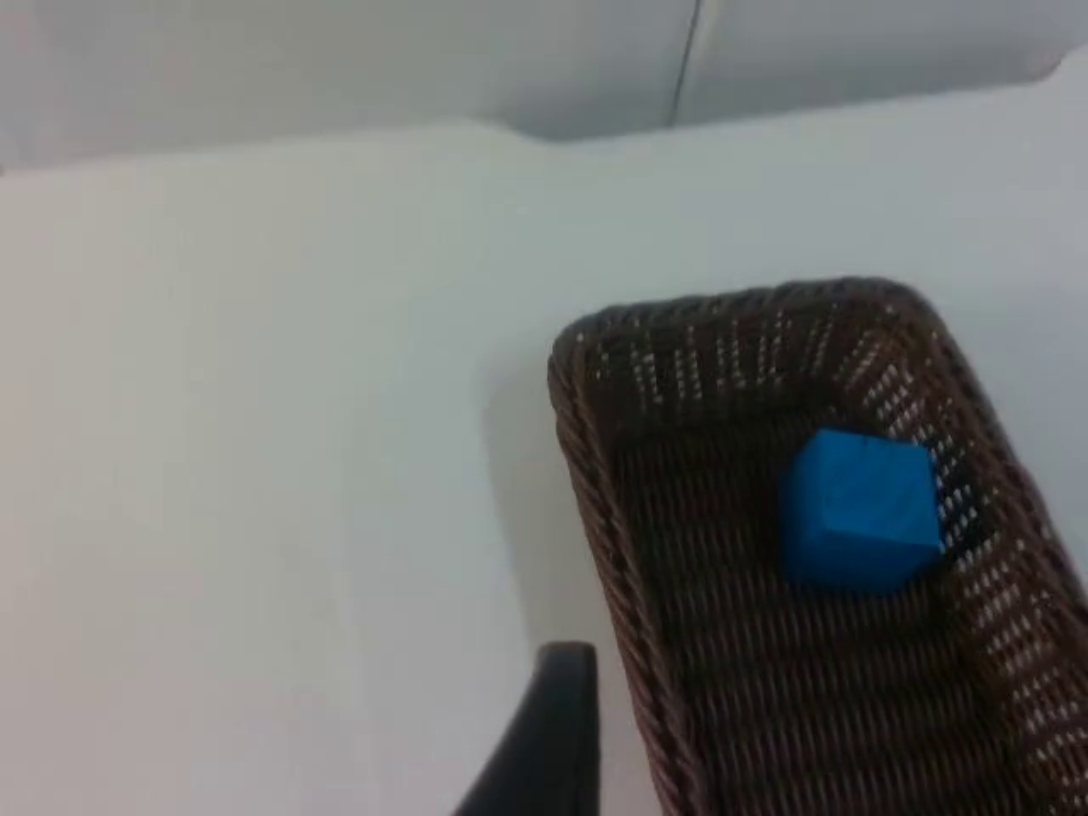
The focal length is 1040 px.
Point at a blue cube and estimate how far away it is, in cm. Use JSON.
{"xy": [859, 507], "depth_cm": 43.2}
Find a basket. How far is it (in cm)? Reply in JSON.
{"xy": [587, 444], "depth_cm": 43.4}
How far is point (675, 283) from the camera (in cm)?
57.5
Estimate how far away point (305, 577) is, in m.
0.463
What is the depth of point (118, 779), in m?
0.412
